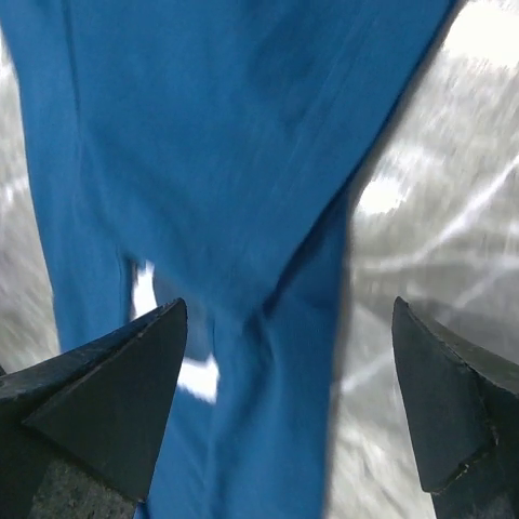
Q: how much further forward from fingertips to the blue cloth at <197, 130>
(Unit: inches) Return JSON.
A: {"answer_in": 2.8}
Q: Sideways adjustment for the blue cloth at <197, 130>, in inches? Return JSON. Positive means right.
A: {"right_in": -1.5}
